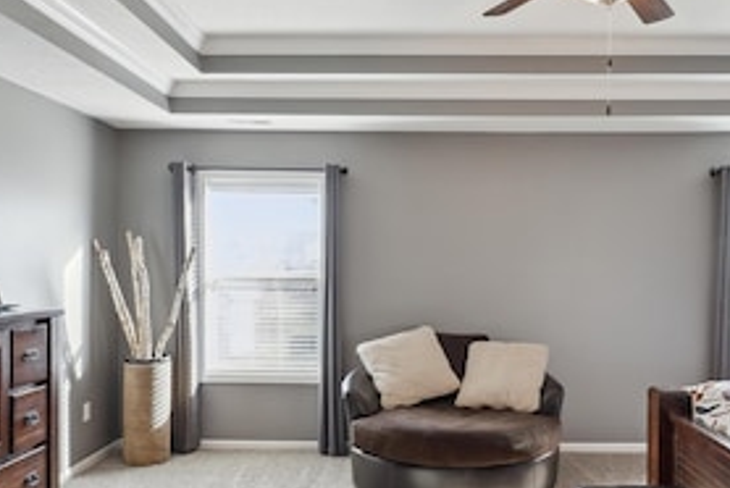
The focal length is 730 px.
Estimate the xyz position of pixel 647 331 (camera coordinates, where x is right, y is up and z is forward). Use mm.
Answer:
(2096, -654, 5197)

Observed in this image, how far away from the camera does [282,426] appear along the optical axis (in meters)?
5.39

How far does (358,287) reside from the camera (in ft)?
17.6

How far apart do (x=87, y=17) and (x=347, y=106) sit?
1.72 metres

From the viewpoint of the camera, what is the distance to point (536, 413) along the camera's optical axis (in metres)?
4.44

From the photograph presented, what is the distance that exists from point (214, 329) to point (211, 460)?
965mm

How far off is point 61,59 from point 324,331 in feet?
7.99

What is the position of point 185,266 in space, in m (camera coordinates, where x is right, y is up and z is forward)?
(-1.25, -0.17, 5.28)

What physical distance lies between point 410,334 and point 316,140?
5.26 ft

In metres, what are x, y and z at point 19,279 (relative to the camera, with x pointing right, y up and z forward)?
(-1.92, -0.21, 4.27)

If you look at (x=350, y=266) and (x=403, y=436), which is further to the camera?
(x=350, y=266)

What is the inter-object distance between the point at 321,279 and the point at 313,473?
53.4 inches

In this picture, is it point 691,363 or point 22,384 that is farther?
point 691,363

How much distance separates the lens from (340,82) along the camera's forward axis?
15.9ft

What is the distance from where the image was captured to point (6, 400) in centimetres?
308

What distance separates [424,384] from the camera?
4716 mm

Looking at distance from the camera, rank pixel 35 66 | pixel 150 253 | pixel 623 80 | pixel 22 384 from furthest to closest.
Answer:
pixel 150 253 > pixel 623 80 > pixel 35 66 > pixel 22 384

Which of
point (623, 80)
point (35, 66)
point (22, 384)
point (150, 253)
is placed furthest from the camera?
point (150, 253)

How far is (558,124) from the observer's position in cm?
491

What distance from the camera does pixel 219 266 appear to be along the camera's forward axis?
18.2 feet

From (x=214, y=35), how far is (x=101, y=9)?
116cm

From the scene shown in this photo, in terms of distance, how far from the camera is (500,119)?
15.9 ft
